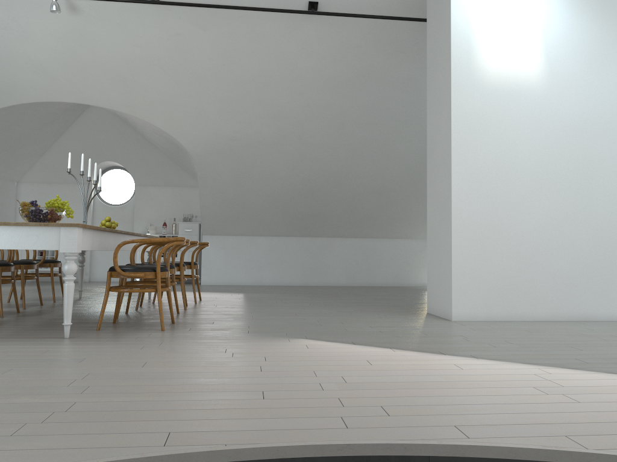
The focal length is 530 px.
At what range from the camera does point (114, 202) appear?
1741 inches

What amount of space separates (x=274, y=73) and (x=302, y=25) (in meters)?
0.79

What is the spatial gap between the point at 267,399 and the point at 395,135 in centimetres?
646

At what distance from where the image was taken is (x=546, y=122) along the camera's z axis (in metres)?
5.24

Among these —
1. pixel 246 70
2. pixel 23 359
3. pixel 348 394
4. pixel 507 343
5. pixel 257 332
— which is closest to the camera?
pixel 348 394

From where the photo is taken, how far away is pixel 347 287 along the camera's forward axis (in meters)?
9.73

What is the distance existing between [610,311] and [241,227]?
6163 millimetres

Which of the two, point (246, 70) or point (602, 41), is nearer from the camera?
point (602, 41)

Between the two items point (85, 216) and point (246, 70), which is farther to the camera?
point (246, 70)

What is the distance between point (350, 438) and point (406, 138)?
22.6ft

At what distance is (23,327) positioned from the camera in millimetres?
4180

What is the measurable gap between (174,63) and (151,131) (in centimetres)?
174

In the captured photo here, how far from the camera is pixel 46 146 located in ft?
31.3

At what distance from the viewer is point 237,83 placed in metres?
7.32

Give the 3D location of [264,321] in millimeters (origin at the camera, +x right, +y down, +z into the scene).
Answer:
(-394, 950, 4757)

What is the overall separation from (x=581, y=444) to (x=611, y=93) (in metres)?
4.62

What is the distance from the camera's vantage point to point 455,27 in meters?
5.20

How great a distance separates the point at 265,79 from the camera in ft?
23.9

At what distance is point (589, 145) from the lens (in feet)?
17.3

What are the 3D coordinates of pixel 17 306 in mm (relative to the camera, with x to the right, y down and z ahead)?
(-2792, 880, 5129)

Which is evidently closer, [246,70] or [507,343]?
[507,343]

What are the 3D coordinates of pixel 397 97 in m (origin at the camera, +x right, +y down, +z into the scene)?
(1.28, -1.68, 7.65)

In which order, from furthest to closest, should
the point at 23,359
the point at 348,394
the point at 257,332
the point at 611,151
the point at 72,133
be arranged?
1. the point at 72,133
2. the point at 611,151
3. the point at 257,332
4. the point at 23,359
5. the point at 348,394
